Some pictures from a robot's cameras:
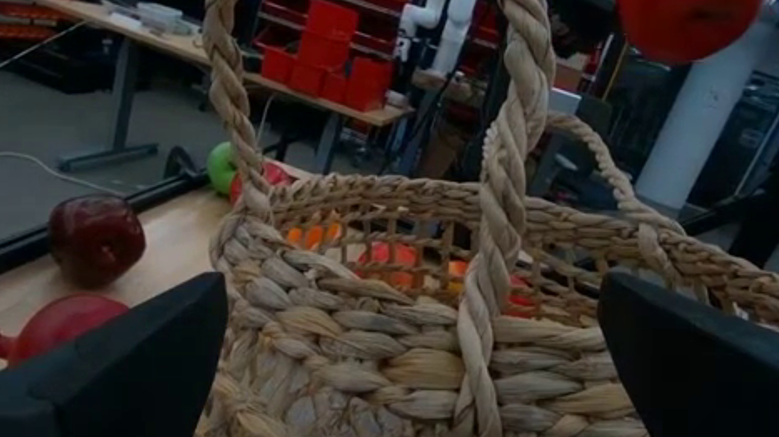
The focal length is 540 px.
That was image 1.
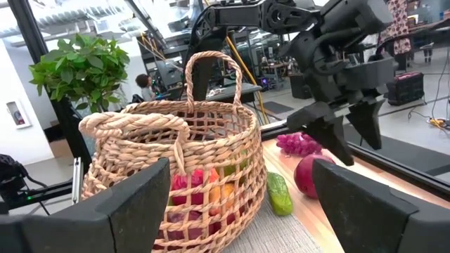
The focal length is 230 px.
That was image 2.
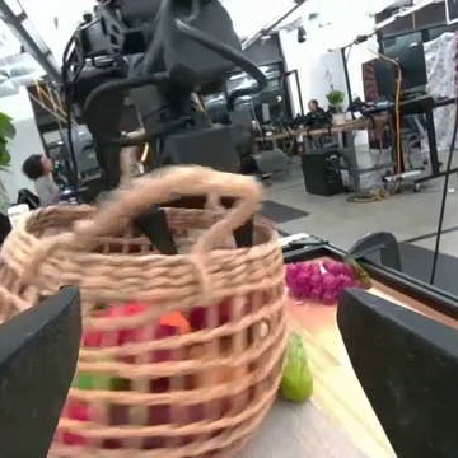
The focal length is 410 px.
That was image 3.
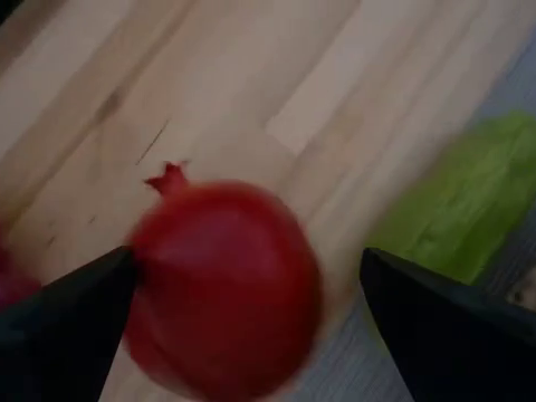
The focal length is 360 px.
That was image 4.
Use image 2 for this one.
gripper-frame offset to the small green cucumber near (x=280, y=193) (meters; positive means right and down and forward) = +0.088, +0.197, +0.242
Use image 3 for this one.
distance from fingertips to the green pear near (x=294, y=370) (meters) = 0.337
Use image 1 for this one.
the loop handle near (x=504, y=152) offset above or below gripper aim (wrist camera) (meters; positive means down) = -0.023
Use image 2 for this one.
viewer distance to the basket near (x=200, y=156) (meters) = 0.248
